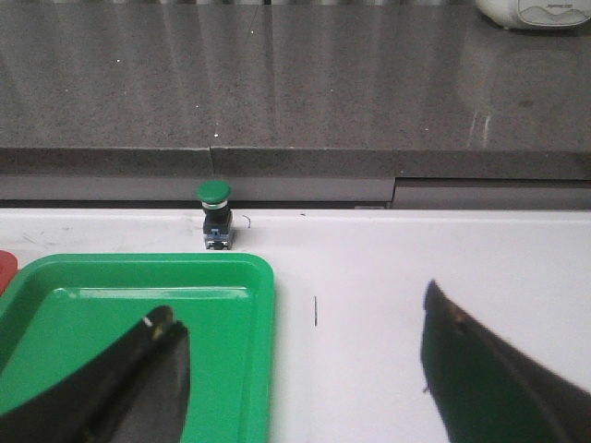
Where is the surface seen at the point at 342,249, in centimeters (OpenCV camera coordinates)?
(5.8, 4.5, 53.1)

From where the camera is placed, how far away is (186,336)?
4.67 inches

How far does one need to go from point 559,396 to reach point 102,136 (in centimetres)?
56.5

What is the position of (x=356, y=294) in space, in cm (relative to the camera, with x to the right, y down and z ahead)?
(6.7, 8.8, 47.7)

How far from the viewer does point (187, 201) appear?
24.09 inches

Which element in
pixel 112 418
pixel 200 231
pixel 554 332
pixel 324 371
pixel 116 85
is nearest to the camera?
pixel 112 418

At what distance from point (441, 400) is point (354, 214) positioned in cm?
48.1

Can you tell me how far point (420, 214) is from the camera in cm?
58.0

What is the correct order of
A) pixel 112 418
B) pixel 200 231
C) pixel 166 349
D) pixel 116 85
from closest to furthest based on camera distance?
pixel 112 418, pixel 166 349, pixel 200 231, pixel 116 85

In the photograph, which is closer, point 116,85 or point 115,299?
point 115,299

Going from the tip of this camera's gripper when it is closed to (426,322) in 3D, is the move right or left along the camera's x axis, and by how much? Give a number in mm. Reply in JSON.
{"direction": "right", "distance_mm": 30}

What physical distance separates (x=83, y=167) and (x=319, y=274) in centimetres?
31.2

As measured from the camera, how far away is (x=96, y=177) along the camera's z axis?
569 mm

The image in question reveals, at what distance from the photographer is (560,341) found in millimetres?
431

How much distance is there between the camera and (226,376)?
404mm

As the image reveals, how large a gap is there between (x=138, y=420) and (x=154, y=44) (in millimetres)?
814

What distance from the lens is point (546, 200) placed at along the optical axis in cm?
58.3

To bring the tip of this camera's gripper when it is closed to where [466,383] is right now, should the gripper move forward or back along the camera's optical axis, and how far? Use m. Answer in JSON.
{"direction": "back", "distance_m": 0.027}

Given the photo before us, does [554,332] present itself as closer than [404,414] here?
No

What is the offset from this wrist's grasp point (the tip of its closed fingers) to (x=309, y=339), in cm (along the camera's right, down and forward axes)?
(1.3, 9.0, 31.8)

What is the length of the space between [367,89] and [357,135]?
0.456 feet

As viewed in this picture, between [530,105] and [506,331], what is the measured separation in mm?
332

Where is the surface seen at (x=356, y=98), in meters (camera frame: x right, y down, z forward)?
(0.090, -0.157, 0.637)

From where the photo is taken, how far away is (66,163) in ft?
1.80

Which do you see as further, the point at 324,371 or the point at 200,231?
the point at 200,231

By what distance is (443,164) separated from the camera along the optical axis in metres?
0.54

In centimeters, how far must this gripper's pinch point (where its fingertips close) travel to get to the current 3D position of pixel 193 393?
31.4
